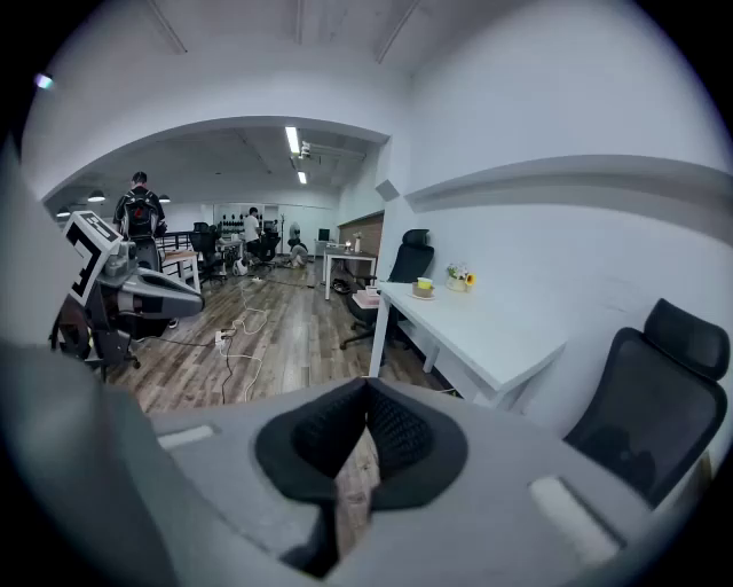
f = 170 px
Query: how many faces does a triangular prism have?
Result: five faces
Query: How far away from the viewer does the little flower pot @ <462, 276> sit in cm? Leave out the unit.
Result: 99
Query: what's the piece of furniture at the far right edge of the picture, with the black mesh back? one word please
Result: chair
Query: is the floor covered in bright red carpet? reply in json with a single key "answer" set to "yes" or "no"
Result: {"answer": "no"}
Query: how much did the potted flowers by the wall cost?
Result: can't tell from the photo
